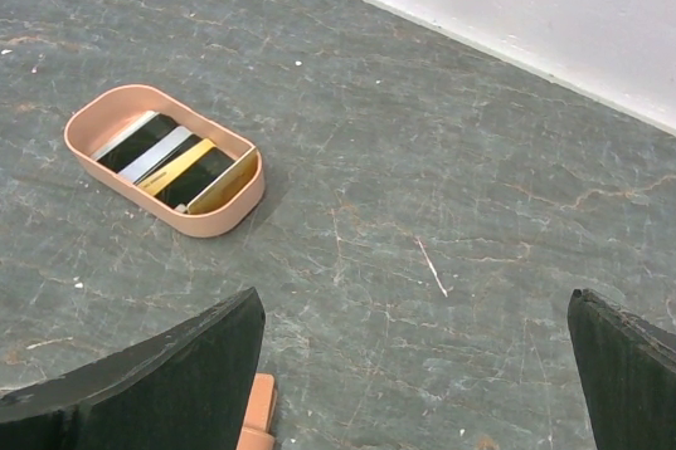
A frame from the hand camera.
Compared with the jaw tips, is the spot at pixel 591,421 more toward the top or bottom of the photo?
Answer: bottom
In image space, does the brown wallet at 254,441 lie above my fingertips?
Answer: no
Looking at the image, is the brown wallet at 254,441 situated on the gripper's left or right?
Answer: left
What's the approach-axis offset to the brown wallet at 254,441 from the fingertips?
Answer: 2.2 inches
